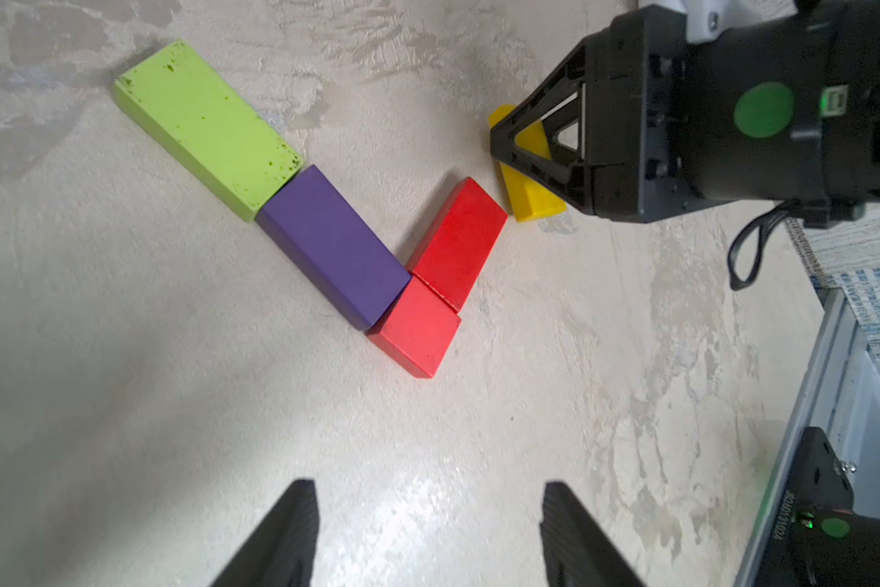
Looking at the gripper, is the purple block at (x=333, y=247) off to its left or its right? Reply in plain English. Compared with the jaws, the purple block at (x=333, y=247) is off to the left.
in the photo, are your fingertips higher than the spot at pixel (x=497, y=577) Yes.
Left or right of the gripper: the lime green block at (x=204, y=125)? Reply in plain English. Relative to my fingers, the lime green block at (x=204, y=125) is on my left.
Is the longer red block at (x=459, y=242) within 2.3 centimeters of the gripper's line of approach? yes
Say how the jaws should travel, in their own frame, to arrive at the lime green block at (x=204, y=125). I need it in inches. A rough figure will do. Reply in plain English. In the gripper's frame, the offset from the fingertips to the lime green block at (x=204, y=125) is 3 inches left, 2 inches up and 4 inches forward.
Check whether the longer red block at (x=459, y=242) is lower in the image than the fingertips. No.
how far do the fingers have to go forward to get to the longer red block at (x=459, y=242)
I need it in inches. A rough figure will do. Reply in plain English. The approach-axis offset between the TCP and the longer red block at (x=459, y=242) is 5 inches.
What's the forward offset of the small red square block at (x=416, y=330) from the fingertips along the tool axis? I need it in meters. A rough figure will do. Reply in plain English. In the pointing direction, the distance still to close between the jaws and the small red square block at (x=416, y=330) is 0.09 meters.
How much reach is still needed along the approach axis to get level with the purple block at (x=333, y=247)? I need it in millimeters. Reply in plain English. Along where the gripper points, the separation between its tips and the purple block at (x=333, y=247) is 93 millimeters.
